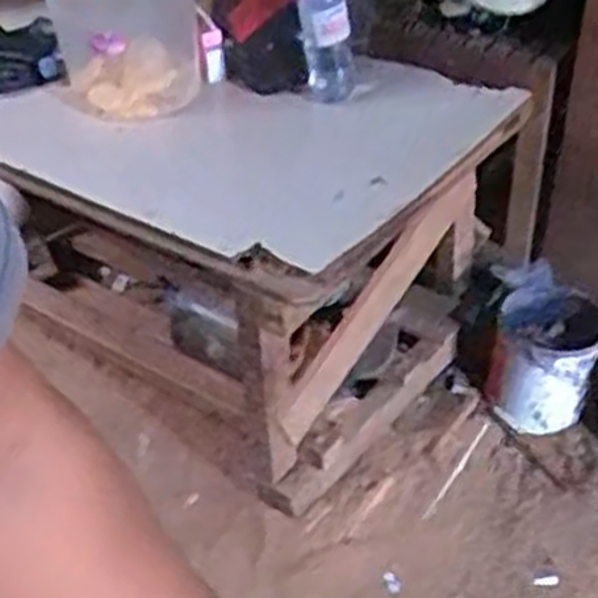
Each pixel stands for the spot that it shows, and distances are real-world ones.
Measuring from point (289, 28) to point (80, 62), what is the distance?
1.070 feet

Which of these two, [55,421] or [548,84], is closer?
[55,421]

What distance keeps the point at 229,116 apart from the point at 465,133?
414 mm

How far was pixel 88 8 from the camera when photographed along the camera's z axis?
153.3 centimetres

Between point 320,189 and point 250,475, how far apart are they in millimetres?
487

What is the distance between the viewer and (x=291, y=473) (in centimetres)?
160.5

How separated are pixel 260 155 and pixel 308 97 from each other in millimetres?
153

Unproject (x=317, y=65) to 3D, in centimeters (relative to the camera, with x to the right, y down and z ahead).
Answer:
(2.8, -36.2, 160.4)

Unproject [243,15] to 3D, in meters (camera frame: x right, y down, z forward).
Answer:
(-0.087, -0.445, 1.622)

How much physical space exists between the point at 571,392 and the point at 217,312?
604mm

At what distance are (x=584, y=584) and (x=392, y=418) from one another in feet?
1.315

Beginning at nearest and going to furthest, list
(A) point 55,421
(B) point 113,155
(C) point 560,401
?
(A) point 55,421, (B) point 113,155, (C) point 560,401

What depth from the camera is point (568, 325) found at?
1.762m

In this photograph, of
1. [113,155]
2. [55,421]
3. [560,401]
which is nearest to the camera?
[55,421]

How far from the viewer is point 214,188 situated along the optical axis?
1480 millimetres

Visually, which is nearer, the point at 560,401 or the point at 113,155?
the point at 113,155

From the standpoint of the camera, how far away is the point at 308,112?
1.630 meters

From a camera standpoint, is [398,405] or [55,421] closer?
[55,421]

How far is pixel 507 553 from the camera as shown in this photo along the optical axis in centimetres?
165.7

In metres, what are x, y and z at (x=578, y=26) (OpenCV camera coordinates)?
(0.467, -0.454, 1.755)

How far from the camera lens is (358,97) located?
5.351 ft

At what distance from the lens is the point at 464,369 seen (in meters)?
1.804

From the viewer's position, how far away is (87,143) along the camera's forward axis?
1593mm
